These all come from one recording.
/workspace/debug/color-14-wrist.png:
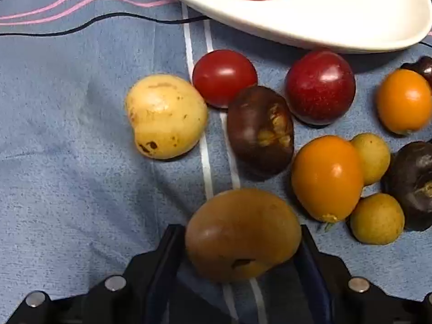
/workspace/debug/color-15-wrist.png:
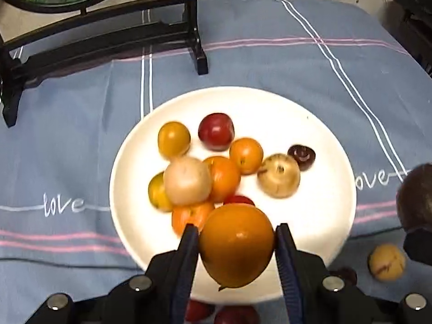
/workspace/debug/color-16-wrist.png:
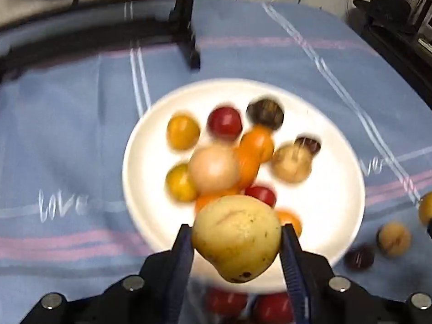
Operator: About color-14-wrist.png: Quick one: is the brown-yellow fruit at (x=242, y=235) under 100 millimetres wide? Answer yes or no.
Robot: yes
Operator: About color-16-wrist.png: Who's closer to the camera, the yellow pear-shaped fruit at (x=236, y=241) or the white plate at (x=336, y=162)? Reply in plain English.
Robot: Comparing the yellow pear-shaped fruit at (x=236, y=241) and the white plate at (x=336, y=162), the smaller distance from the camera belongs to the yellow pear-shaped fruit.
